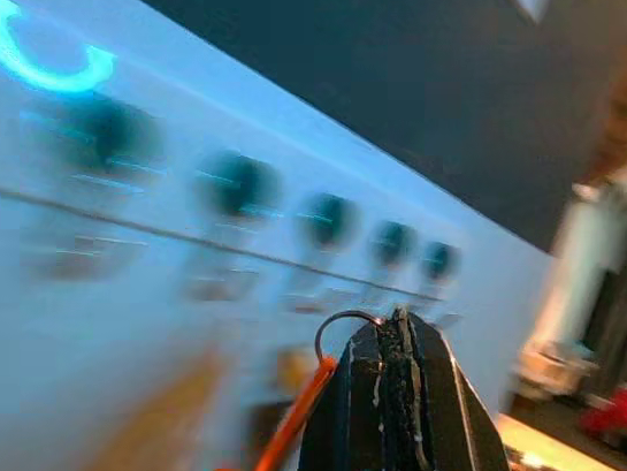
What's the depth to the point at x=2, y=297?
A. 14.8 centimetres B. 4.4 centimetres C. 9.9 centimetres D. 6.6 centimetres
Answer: C
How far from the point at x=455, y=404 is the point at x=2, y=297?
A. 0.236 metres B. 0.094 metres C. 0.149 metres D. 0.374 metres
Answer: B
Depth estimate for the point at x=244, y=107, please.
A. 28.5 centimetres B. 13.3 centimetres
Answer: B
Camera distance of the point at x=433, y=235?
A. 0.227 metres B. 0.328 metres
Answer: A
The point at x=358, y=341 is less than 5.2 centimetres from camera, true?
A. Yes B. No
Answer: B
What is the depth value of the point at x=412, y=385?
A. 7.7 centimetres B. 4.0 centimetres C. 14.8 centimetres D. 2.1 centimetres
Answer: A
